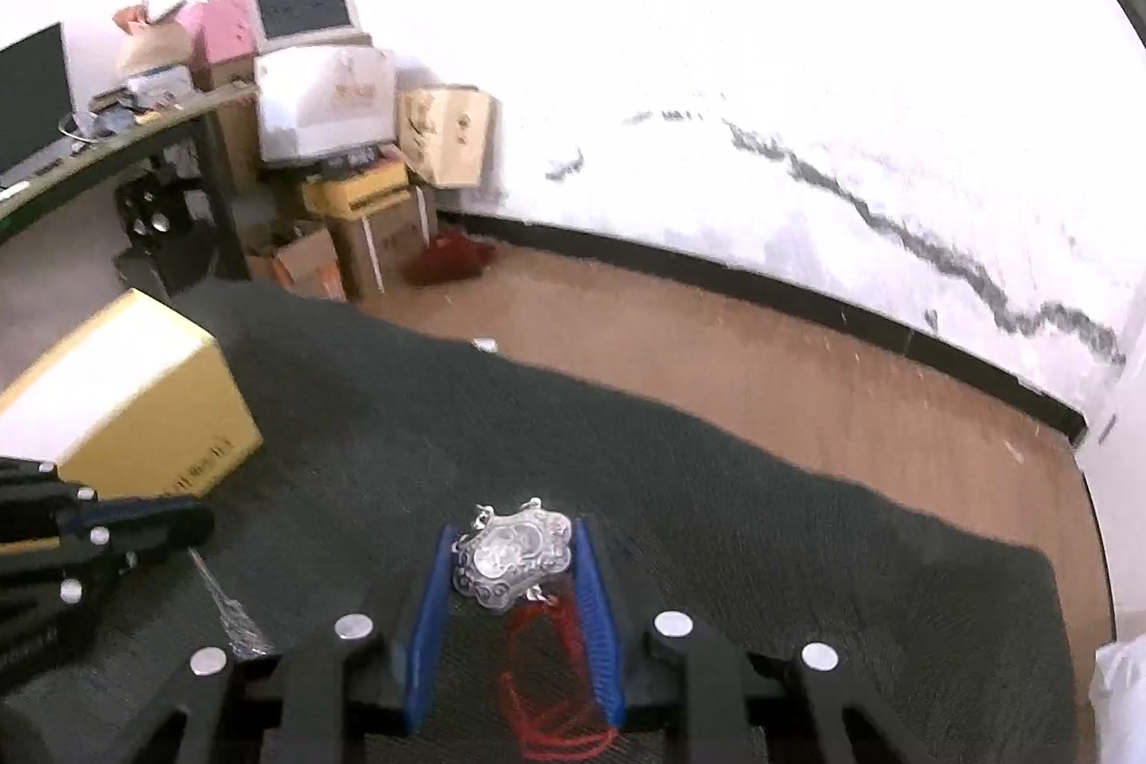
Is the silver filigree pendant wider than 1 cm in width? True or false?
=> true
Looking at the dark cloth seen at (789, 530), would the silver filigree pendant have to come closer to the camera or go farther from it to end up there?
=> farther
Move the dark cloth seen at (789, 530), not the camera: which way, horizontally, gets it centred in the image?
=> left
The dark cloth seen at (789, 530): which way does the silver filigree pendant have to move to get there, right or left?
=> right
